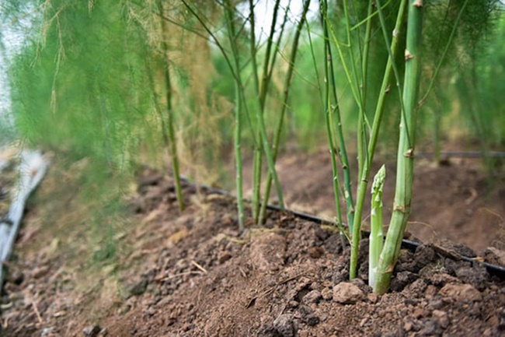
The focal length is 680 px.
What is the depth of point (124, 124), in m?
1.162
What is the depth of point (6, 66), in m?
1.121
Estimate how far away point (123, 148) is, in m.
1.145
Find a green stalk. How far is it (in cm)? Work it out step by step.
Position in the image: (376, 226)
Endpoints: (371, 286), (382, 165)
Size in the image = sqrt((382 - 371)**2 + (286 - 165)**2) = 121 px
Real size ~ 15.7 cm
Distance from the camera = focal length * real size / size in the image = 680 * 15.7 / 121 = 88.2 cm
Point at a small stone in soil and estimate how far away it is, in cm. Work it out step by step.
Position in the image: (461, 292)
Endpoints: (440, 289), (482, 296)
Size in the image = sqrt((482 - 440)**2 + (296 - 289)**2) = 43 px
Real size ~ 5.1 cm
Distance from the camera = focal length * real size / size in the image = 680 * 5.1 / 43 = 80.7 cm
